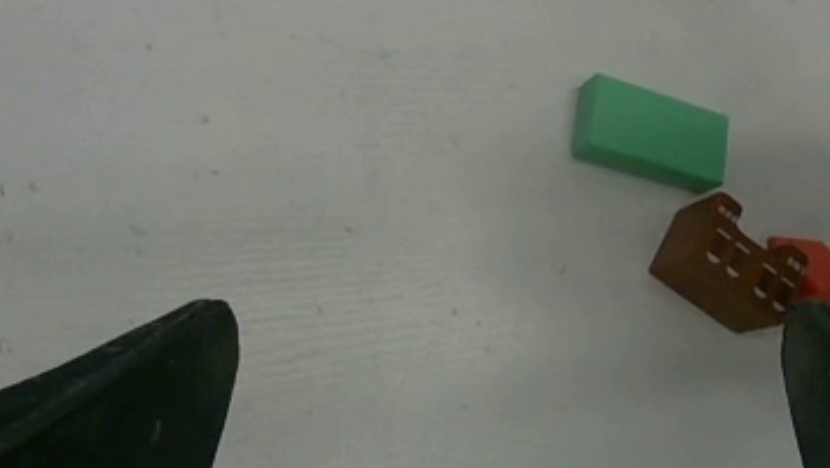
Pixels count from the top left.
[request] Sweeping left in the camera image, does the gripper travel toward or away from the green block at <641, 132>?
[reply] away from
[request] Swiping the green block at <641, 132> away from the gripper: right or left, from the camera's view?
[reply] right
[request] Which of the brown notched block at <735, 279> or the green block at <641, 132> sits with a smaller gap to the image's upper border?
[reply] the green block
